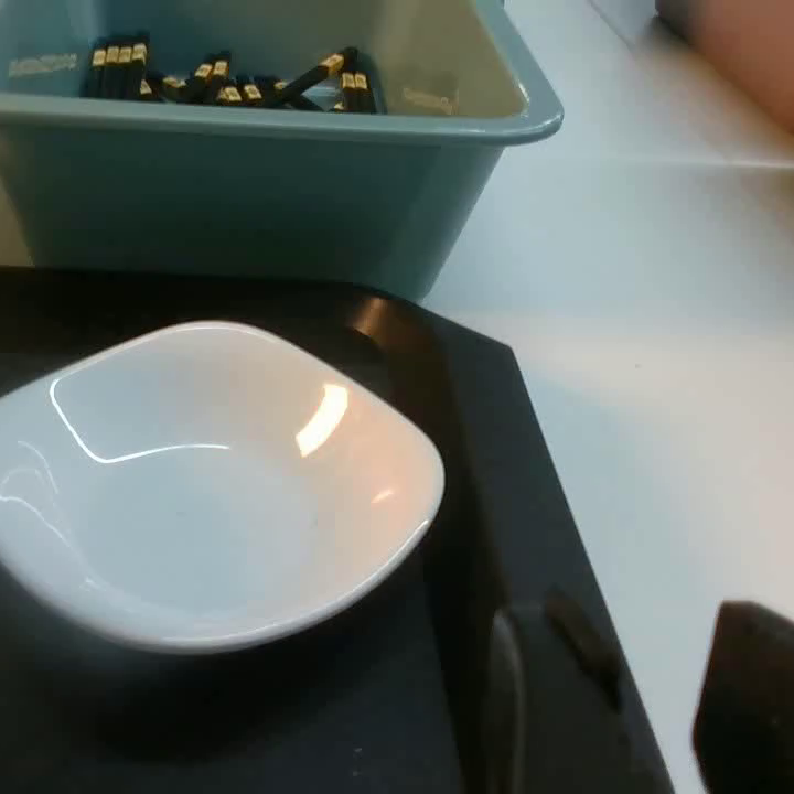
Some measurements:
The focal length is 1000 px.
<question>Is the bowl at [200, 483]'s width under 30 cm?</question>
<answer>yes</answer>
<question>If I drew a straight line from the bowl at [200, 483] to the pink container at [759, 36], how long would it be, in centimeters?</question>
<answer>roughly 49 cm</answer>
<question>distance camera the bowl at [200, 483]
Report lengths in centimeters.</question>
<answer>roughly 32 cm</answer>
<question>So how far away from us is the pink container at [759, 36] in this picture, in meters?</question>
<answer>roughly 0.60 m</answer>
